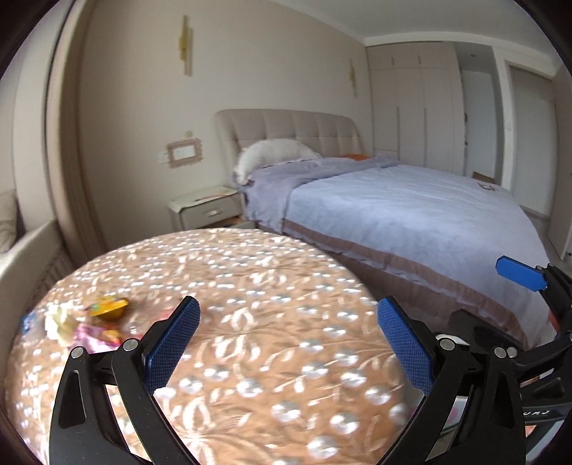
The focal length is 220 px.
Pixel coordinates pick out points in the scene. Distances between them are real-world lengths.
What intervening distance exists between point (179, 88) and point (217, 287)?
5.317 ft

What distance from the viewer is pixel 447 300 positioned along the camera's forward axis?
640 millimetres

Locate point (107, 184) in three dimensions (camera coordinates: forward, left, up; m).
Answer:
(1.093, 1.221, 0.378)

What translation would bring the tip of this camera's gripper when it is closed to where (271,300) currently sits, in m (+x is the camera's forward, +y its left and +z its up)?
(0.188, 0.023, -0.055)

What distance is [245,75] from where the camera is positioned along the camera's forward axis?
4.877 feet

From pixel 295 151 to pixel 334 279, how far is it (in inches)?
62.10

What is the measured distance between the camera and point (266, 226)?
1.369 meters

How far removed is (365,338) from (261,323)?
0.443 feet

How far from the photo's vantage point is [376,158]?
2.095 m

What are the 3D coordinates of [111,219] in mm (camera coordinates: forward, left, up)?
(1171, 1232, 141)

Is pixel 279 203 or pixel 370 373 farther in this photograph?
pixel 279 203

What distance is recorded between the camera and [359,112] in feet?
8.581

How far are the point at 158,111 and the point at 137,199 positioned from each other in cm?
65.1

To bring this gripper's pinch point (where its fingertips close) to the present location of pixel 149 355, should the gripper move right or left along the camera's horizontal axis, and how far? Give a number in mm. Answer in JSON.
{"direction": "left", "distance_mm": 49}

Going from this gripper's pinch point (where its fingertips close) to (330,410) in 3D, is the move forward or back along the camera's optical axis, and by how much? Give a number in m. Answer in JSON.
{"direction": "forward", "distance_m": 0.029}

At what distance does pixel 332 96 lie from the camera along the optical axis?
7.225ft

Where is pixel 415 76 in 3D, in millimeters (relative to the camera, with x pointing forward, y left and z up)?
(2076, -1828, 2337)

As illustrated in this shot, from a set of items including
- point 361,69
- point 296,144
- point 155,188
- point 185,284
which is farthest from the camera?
point 361,69

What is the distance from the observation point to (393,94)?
2474mm

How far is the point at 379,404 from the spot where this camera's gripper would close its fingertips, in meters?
0.155

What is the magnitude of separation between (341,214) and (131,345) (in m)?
0.942

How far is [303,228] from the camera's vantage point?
3.740 ft

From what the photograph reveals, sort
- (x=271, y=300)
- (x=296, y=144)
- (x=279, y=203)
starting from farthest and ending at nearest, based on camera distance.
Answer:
(x=296, y=144), (x=279, y=203), (x=271, y=300)

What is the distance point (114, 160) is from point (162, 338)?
1615 mm

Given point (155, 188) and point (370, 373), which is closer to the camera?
point (370, 373)

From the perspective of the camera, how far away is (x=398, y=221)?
75.1 centimetres

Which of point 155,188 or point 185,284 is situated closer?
point 185,284
